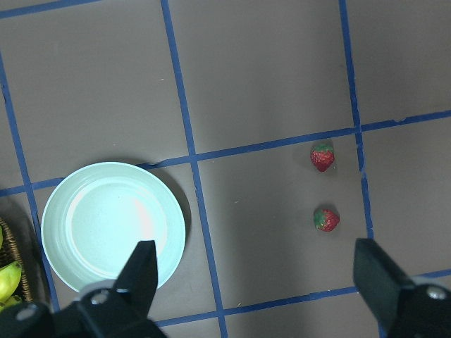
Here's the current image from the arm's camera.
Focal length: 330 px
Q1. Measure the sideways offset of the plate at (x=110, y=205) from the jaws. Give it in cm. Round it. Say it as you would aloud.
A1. Left by eighteen centimetres

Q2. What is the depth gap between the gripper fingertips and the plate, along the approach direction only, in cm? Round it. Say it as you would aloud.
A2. Twenty-eight centimetres

